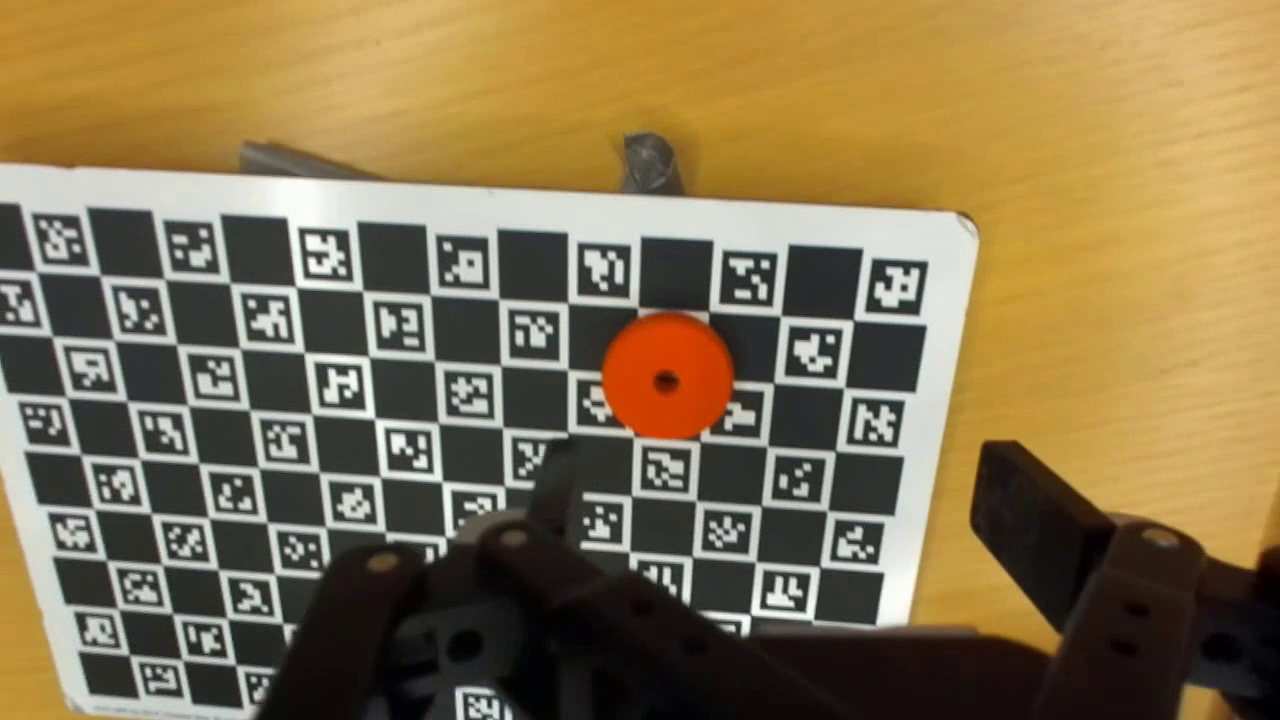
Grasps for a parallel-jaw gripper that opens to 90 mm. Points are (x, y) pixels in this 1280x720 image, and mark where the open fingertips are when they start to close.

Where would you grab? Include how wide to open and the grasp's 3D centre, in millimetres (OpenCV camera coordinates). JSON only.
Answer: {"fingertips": [[569, 357], [768, 385]], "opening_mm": 57, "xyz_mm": [7, 2, 210]}

